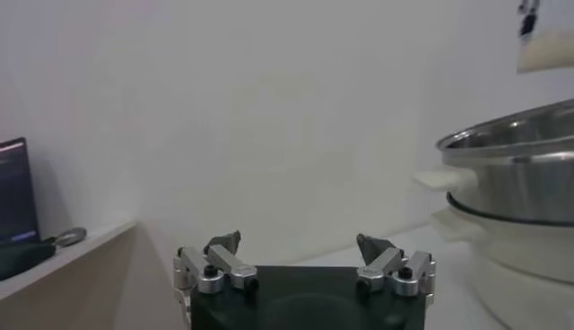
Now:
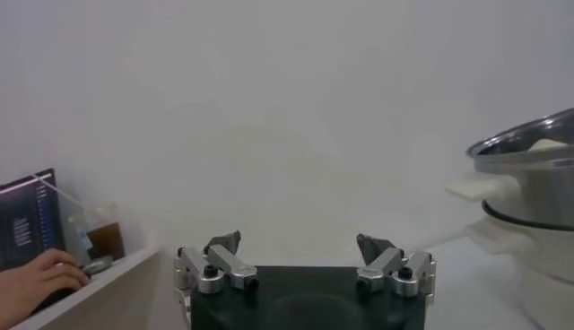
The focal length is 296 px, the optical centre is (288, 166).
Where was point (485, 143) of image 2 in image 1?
[455, 137]
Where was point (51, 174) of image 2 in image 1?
[23, 143]
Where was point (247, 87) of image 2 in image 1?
[231, 65]
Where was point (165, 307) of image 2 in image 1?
[140, 280]
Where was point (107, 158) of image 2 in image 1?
[82, 129]
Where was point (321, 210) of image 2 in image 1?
[298, 192]
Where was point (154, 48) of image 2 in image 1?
[135, 18]
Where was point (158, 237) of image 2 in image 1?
[134, 212]
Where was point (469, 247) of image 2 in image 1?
[435, 235]
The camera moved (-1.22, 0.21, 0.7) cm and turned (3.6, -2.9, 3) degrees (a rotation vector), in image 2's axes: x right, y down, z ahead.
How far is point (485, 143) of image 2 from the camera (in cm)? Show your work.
Same point in image 1: (455, 137)
Lens distortion: small
Corrected for the turn = (455, 137) rotated by (-3.6, 2.9, -3) degrees = (473, 146)
Disparity in x = 473 − 485 = -12 px
Pixels from centre = 473 − 288 = 185 px
Depth = (focal length × move right − pixels from centre × move ahead) / disparity = (296 × (-1.22) − 185 × 0.7) / (-12) = (-361.12 − 129.5) / (-12) = -490.62 / (-12) = 40.9 cm
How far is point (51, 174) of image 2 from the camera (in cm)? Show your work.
Same point in image 1: (23, 143)
Lens distortion: small
Corrected for the turn = (23, 143) rotated by (-3.6, 2.9, -3) degrees = (49, 175)
Disparity in x = 49 − 51 = -2 px, too small to triangulate
Depth by eye ≈ 71.3 cm
